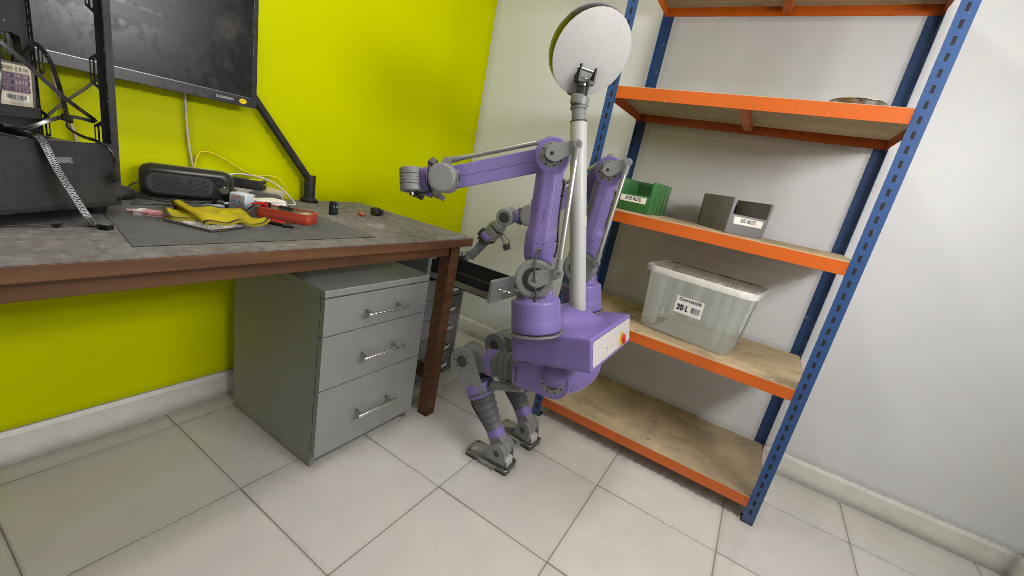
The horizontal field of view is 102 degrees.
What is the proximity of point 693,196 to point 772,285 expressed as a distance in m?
0.490

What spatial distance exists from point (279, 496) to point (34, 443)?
2.241 ft

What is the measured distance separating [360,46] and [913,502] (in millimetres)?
2735

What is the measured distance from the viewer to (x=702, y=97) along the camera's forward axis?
4.432 ft

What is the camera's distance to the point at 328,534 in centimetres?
111.2

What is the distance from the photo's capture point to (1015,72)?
1293 mm

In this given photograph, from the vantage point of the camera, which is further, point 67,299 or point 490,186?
point 490,186

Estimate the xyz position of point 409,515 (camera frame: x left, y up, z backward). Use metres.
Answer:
(0.301, -0.668, -1.221)

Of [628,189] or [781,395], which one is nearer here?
[781,395]

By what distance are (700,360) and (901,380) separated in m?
0.783

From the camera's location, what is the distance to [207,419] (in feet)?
4.714

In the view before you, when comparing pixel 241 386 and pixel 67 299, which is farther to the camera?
pixel 241 386

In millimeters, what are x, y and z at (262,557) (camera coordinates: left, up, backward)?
(612, -662, -1020)

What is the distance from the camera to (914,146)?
1.107 meters

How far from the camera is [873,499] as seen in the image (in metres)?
1.615

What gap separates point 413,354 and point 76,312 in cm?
95.3

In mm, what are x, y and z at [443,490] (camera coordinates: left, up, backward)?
(221, -652, -1338)

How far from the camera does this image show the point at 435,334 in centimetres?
159.6

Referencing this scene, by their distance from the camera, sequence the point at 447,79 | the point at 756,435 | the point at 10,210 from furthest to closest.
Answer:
the point at 447,79
the point at 756,435
the point at 10,210

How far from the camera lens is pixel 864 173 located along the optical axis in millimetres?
1505

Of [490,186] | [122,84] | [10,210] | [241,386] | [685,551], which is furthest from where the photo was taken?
[490,186]

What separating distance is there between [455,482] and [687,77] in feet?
6.040

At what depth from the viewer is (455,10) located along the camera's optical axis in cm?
196.2
